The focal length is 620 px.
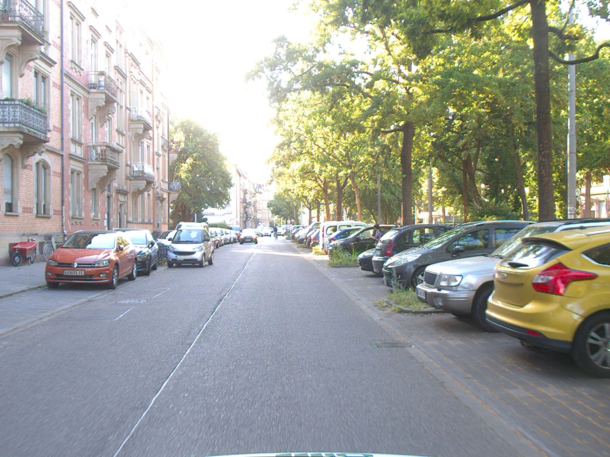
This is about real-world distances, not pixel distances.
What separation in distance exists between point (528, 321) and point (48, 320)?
26.7ft

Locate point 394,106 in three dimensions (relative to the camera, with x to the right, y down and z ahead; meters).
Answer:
(3.39, -4.40, 23.28)

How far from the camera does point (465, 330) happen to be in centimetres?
906

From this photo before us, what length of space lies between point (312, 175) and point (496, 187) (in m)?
18.9

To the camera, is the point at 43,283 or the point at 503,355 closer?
the point at 503,355

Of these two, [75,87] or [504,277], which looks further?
[75,87]

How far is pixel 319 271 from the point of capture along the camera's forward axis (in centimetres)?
2148

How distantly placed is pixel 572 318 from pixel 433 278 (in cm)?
337

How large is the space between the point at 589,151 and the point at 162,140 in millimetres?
34726

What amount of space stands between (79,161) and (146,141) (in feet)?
55.8

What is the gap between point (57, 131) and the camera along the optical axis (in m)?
27.6

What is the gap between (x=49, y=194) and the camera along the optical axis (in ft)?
88.0

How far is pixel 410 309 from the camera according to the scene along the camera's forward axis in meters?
11.0

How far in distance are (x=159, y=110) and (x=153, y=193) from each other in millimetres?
7390

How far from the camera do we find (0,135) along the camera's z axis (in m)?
21.6

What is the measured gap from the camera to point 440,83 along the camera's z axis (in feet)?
64.6

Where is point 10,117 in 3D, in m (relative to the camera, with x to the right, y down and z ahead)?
(-10.44, -3.75, 21.55)

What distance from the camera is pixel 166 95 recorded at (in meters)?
56.3

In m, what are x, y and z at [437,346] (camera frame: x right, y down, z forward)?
(1.70, 1.45, 7.97)

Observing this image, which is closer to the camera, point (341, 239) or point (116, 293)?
point (116, 293)

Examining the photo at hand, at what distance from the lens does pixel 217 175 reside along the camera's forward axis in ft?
236

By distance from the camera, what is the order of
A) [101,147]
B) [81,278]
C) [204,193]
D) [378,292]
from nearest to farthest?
[378,292], [81,278], [101,147], [204,193]

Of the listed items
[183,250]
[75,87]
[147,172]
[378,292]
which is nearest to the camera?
[378,292]
